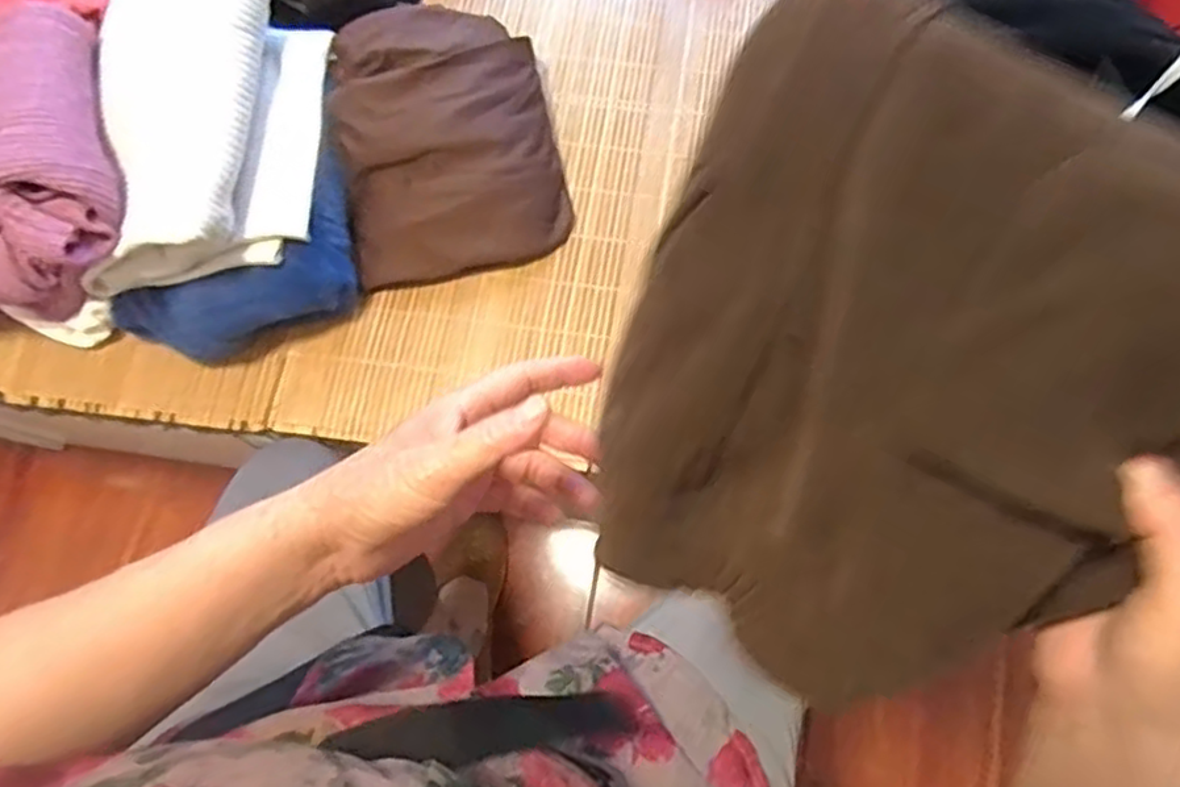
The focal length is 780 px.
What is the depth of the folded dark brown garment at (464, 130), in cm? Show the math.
Edges: (412, 6), (472, 275)
Real size ≈ 25.5 cm
Size in pixels = sqrt((472 - 412)^2 + (275 - 6)^2) = 276 px
Depth = focal length * real size / size in pixels = 780 * 25.5 / 276 = 72.1 cm
